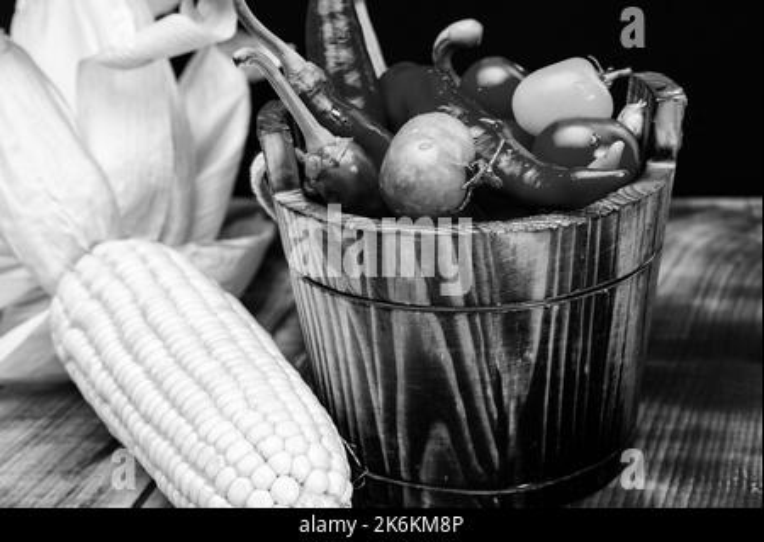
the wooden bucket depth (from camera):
0.639 m
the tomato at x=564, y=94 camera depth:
0.688 m
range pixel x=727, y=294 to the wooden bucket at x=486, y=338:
0.222 m
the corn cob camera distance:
0.673 m
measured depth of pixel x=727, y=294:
0.826 m
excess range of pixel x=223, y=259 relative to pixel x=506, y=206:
0.142 m
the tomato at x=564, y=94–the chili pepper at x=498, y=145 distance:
0.034 m
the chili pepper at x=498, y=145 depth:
0.677 m
